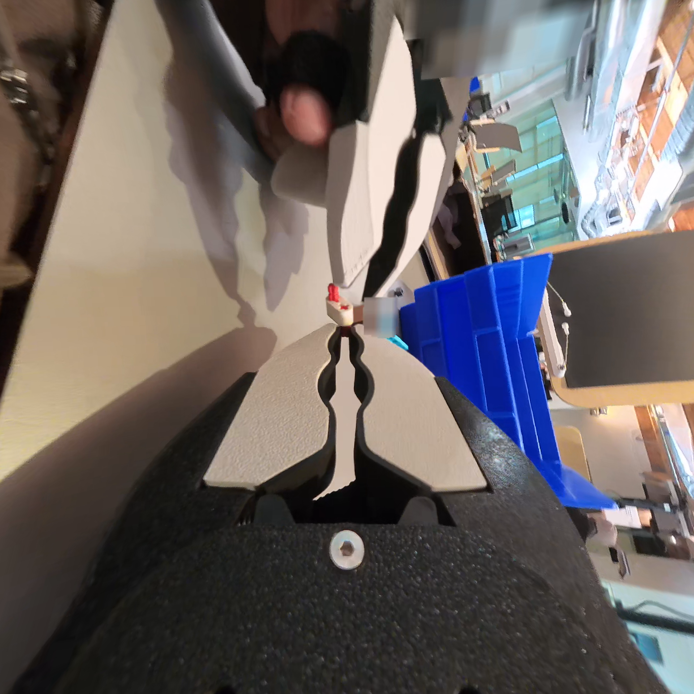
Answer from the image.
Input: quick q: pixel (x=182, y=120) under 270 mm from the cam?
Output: Yep
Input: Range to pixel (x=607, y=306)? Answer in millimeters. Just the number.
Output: 563
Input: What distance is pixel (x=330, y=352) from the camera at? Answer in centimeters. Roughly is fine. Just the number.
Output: 11
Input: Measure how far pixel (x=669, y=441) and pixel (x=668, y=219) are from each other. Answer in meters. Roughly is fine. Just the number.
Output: 3.63
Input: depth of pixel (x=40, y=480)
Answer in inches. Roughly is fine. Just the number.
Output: 3
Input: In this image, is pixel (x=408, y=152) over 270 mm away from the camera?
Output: Nope
